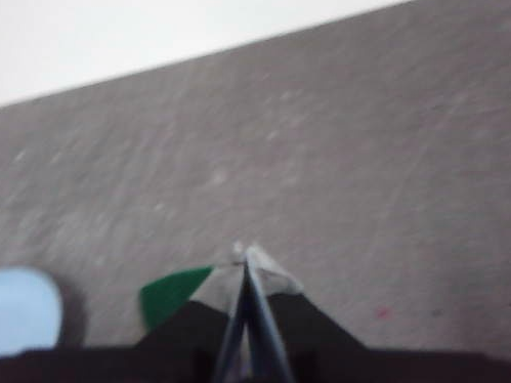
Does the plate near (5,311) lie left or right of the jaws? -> left
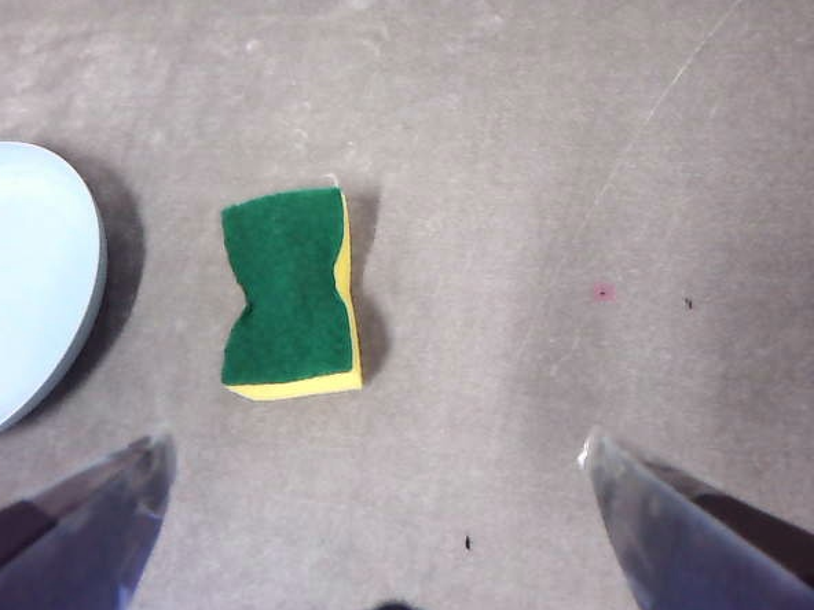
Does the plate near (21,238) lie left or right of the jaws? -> left
